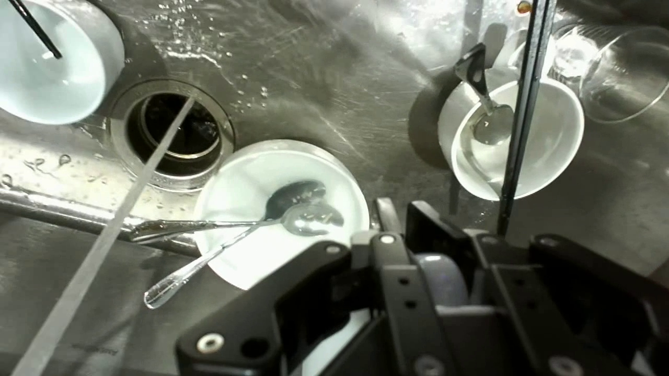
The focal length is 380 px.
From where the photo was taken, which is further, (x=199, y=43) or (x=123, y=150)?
(x=123, y=150)

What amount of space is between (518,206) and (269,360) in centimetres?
41.5

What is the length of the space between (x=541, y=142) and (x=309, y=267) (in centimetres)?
31.9

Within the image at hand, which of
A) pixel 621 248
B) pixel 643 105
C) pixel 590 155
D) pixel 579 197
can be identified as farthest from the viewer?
pixel 621 248

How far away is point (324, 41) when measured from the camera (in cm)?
33.8

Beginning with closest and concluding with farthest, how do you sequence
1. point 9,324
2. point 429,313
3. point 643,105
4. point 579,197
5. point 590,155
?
point 429,313 < point 9,324 < point 643,105 < point 590,155 < point 579,197

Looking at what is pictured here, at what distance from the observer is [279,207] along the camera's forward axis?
1.215ft

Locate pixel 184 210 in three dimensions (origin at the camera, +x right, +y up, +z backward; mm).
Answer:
(-166, -24, -417)

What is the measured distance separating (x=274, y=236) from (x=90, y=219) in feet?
0.617

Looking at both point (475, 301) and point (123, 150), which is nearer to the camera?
point (475, 301)

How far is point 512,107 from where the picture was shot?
0.344m

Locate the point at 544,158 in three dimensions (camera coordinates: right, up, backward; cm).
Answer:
(18.7, 2.8, -34.7)

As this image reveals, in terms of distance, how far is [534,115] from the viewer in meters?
0.362

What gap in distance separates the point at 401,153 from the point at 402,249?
0.292 meters

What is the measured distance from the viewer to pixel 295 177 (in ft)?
1.184

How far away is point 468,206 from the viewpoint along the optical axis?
17.55 inches

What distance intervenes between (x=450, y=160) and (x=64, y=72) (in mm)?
298

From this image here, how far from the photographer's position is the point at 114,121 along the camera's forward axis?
14.20 inches

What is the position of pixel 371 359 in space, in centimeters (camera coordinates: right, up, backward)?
(0.7, -3.7, -8.2)

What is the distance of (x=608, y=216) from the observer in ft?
1.489

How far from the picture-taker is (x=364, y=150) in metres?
0.399

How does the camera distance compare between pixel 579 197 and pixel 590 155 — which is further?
pixel 579 197

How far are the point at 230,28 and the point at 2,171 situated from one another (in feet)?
0.851
